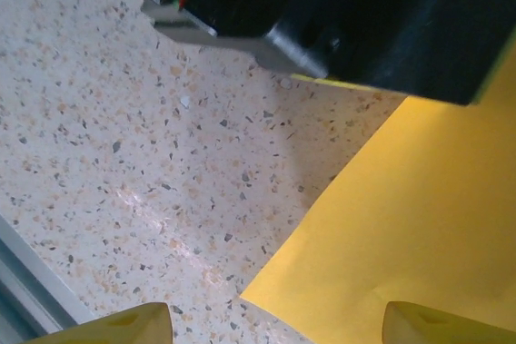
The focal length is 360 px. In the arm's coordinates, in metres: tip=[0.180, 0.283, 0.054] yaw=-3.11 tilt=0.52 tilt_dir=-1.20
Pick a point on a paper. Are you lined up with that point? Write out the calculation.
Paper: at (440, 219)
Where the gripper would land: (297, 283)
Error right in the picture ≈ 0.052 m
Error up in the picture ≈ 0.024 m
Picture right, in the arm's axes = (cos(yaw), sin(yaw)) = (cos(-3.11), sin(-3.11)) = (-1.000, -0.032)
Picture up, in the arm's axes = (-sin(yaw), cos(yaw)) = (0.032, -1.000)
Move = error right · picture right + error up · picture up = 0.052 · (-1.000, -0.032) + 0.024 · (0.032, -1.000) = (-0.051, -0.026) m
Goal = tip + move = (0.180, 0.283) + (-0.051, -0.026) = (0.129, 0.257) m
Length of the move = √((-0.051)² + (-0.026)²) = 0.057 m
Lined up (within 0.02 m)? 0.057 ≥ 0.02, so no
